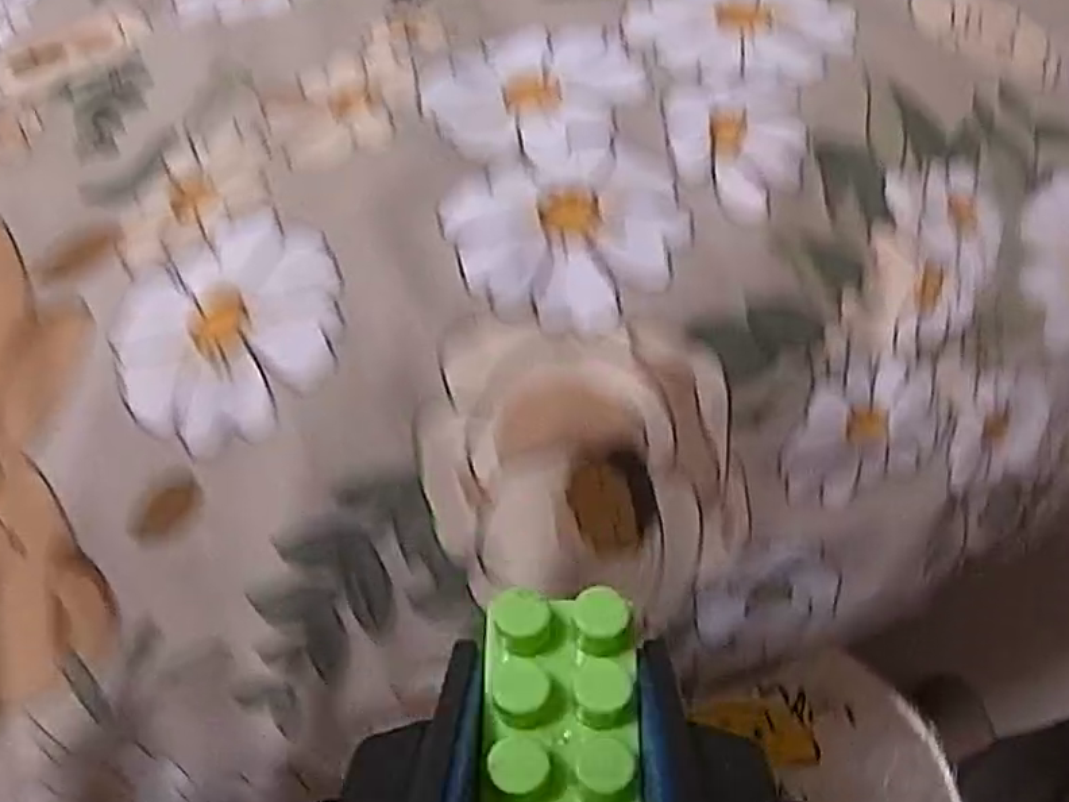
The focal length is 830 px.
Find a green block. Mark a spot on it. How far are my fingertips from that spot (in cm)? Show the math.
Where the fingertips would meet: pixel (565, 683), depth ≈ 13.1 cm
Green block: pixel (560, 675), depth ≈ 10.8 cm
Ahead = object depth - fingertip depth = 10.8 - 13.1 = -2.3 cm
Right of the fingertips ≈ -0.1 cm
Down from the fingertips ≈ -0.7 cm
Distance = √(ahead² + right² + down²) = √((-2.3)² + (-0.1)² + (-0.7)²) = 2.4 cm
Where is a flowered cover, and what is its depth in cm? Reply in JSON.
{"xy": [351, 164], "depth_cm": 22.1}
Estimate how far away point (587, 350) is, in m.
0.202
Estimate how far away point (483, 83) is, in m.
0.244
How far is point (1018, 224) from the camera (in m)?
0.223
